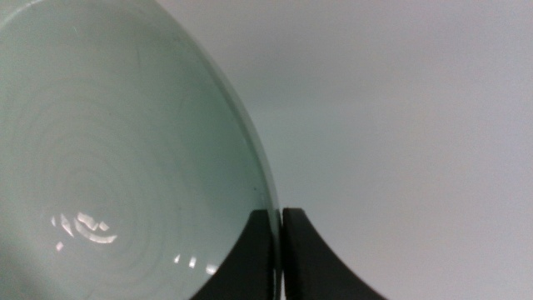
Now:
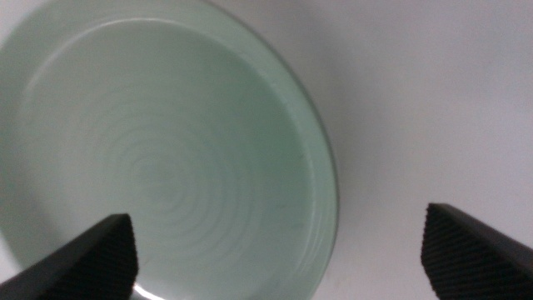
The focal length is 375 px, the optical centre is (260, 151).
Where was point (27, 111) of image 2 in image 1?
out of view
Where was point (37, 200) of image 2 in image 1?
out of view
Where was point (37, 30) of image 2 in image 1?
out of view
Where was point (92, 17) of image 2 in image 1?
out of view
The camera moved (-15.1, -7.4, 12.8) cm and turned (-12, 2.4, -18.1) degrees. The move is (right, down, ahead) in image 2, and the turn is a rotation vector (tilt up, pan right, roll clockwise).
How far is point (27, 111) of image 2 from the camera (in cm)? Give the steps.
Match in image 1: out of view, so can't triangulate
Depth ≈ 20.4 cm
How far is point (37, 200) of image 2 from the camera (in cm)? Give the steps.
Match in image 1: out of view, so can't triangulate
Depth ≈ 21.4 cm
